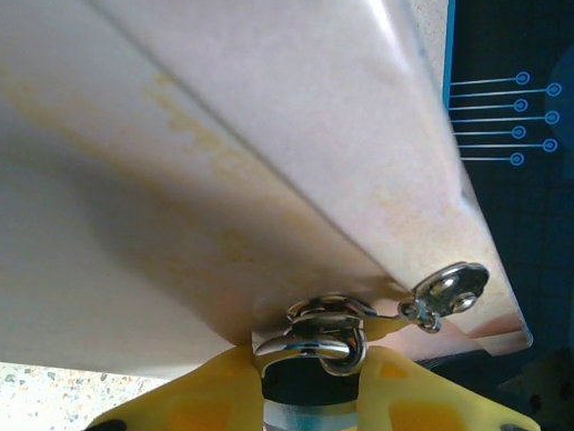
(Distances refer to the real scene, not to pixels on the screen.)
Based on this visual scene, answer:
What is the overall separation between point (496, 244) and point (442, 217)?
608mm

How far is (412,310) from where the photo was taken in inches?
2.91

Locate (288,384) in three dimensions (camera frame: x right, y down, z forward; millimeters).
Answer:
(0, 33, 83)

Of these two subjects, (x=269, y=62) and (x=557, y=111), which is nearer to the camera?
(x=269, y=62)

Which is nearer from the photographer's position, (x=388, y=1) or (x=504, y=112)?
(x=388, y=1)

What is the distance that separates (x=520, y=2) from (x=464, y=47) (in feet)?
0.288

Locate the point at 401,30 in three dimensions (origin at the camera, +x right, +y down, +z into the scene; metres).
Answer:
(0.010, -0.016, 0.037)

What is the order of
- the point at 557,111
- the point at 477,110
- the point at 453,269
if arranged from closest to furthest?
the point at 453,269 → the point at 557,111 → the point at 477,110

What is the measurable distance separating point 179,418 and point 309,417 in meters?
0.028

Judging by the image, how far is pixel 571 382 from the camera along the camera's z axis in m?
0.141

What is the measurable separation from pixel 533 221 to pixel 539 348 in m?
0.171

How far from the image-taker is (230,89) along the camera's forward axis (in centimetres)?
3.9

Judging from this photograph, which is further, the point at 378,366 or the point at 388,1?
the point at 378,366

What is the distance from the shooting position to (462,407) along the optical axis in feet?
0.214

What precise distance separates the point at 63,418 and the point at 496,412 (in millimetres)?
174

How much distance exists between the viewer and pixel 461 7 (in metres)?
0.623

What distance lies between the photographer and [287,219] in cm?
5.4

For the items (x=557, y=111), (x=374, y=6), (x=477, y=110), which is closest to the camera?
(x=374, y=6)

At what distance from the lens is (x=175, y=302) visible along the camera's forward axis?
77 mm

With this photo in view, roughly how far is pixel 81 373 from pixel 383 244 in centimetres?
16.8

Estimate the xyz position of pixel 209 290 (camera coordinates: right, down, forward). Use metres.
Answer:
(-0.013, 0.012, 0.072)

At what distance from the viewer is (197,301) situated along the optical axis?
0.076 m

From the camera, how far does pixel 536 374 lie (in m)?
0.151
